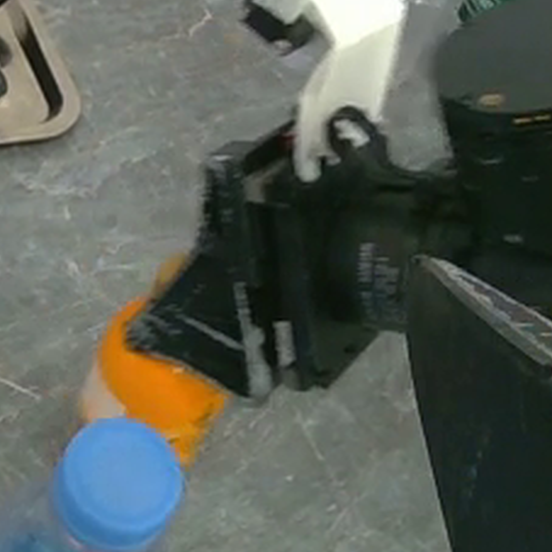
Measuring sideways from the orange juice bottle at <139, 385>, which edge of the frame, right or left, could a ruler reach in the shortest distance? Left
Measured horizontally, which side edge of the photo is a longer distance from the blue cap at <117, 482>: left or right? Right
